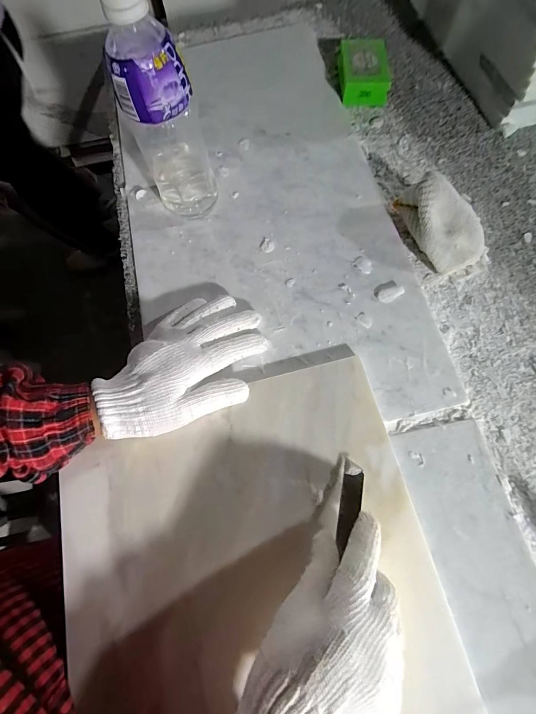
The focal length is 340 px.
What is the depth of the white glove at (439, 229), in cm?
36.5
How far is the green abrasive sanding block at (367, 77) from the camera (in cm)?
45.4
